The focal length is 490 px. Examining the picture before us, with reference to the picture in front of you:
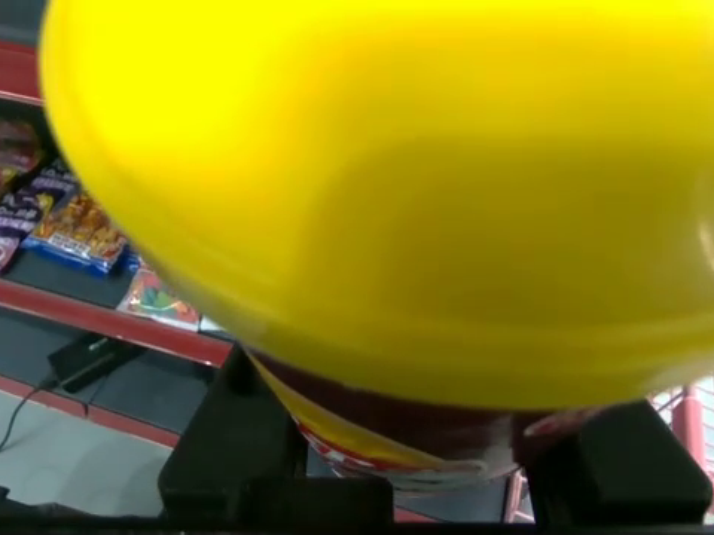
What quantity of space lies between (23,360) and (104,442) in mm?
259

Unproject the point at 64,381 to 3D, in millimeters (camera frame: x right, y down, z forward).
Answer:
(-623, 244, 1047)

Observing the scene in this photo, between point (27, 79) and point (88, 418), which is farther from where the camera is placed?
point (88, 418)

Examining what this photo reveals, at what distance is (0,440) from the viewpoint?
1.060m

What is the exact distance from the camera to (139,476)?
1.028 metres

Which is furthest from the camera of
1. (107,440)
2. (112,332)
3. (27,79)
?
(107,440)

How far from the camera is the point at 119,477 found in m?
1.028

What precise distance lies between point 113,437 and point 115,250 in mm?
533

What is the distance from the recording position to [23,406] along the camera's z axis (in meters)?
1.103

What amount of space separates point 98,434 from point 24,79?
0.923m

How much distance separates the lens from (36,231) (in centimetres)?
77.3

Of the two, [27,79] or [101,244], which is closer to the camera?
[27,79]

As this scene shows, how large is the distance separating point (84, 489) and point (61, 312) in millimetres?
498

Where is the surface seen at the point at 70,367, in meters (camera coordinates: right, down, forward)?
(-0.621, 0.218, 1.064)

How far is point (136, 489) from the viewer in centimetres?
101.7

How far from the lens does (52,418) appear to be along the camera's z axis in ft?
3.567

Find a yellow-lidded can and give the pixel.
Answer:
(411, 177)

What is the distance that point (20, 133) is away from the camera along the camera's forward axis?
0.940 meters
